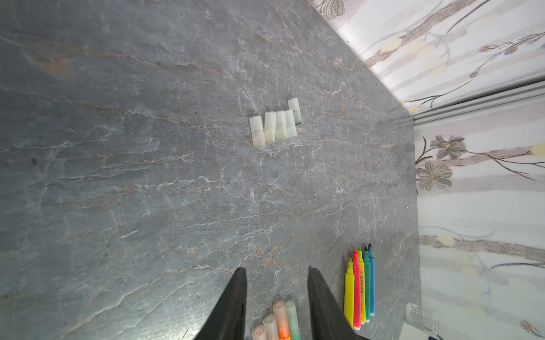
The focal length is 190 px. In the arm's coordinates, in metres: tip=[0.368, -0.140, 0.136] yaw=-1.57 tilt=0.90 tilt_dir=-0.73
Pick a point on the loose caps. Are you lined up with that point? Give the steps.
Loose caps: at (275, 125)
Where the gripper would land if it went straight down: (194, 239)
Gap right in the image ≈ 0.090 m
Gap up in the image ≈ 0.128 m
Image right, in the arm's axes = (cos(yaw), sin(yaw)) = (cos(-1.57), sin(-1.57)) = (0.001, -1.000)
Image up, in the arm's axes = (-sin(yaw), cos(yaw)) = (1.000, 0.001)
Move = gap right × image right + gap up × image up = 0.090 × (0.001, -1.000) + 0.128 × (1.000, 0.001) = (0.128, -0.090) m
Goal = tip + move = (0.368, -0.140) + (0.128, -0.090) = (0.496, -0.230) m
Length of the move = √(0.128² + (-0.090)²) = 0.156 m
Lined up (within 0.02 m)? 0.156 ≥ 0.02, so no
